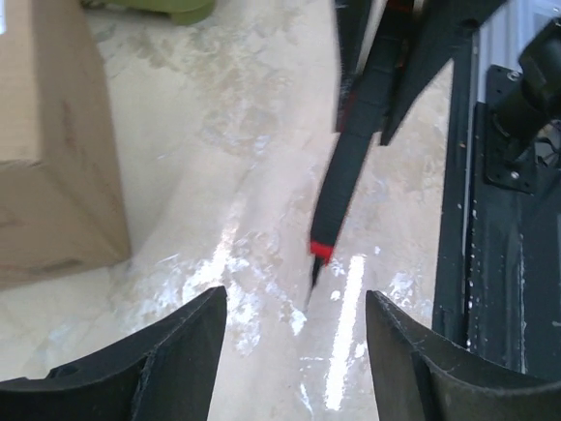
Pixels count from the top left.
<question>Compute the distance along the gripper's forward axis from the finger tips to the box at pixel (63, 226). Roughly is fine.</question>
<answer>10 centimeters forward.</answer>
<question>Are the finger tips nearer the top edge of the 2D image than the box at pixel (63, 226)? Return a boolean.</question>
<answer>False.</answer>
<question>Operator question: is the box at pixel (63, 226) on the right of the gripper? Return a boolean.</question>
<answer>False</answer>
